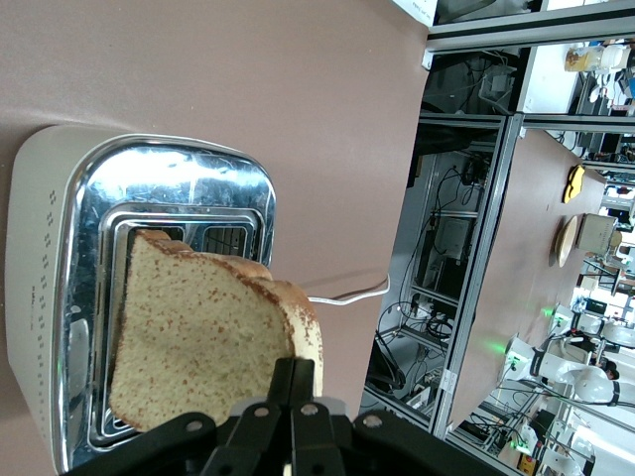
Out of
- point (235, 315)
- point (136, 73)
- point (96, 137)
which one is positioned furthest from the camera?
point (136, 73)

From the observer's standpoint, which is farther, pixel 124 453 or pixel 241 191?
pixel 241 191

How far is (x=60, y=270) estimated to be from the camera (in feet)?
0.698

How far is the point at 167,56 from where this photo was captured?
0.390 metres

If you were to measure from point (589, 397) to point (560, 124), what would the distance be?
111.0 cm

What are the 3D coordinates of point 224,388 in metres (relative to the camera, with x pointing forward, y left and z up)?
(0.173, 0.043, -0.067)

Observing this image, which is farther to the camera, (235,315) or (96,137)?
(96,137)

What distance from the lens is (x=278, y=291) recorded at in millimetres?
166

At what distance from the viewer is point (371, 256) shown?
2.493ft

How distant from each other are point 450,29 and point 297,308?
709 millimetres

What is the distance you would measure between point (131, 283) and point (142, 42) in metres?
0.271

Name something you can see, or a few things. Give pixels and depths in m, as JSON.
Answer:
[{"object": "bread", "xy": [203, 336], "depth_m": 0.183}]

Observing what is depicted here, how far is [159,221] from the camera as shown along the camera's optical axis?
238 millimetres

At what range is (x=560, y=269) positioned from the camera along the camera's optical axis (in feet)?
7.467

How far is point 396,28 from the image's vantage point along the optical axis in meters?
0.647

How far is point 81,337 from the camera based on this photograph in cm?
22.4

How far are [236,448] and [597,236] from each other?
2.877 m

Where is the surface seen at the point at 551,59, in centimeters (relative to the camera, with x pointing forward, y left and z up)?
(127.0, -77.2, 60.4)
